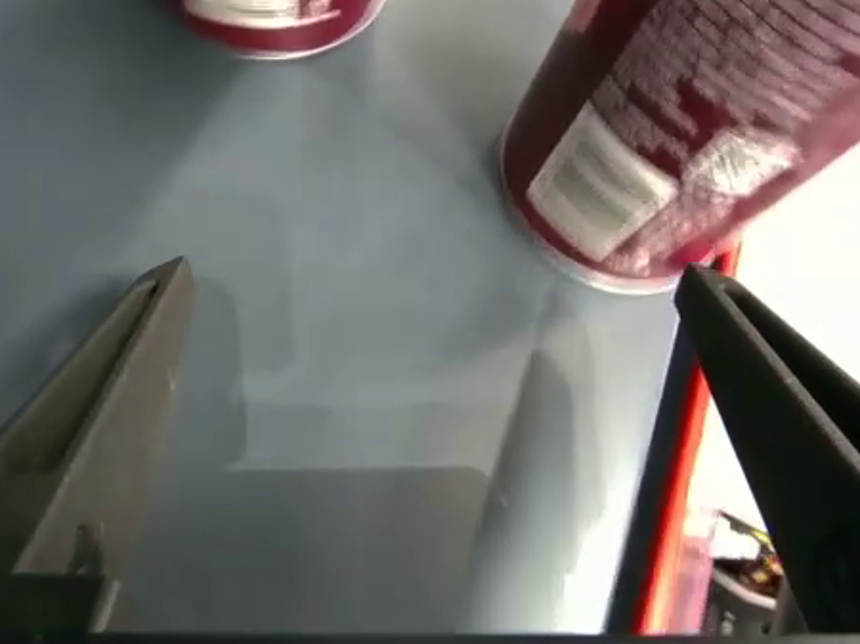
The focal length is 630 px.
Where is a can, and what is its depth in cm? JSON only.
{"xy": [281, 6], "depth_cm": 15.5}
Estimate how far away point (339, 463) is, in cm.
13.5
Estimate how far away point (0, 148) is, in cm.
15.3
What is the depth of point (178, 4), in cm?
16.5
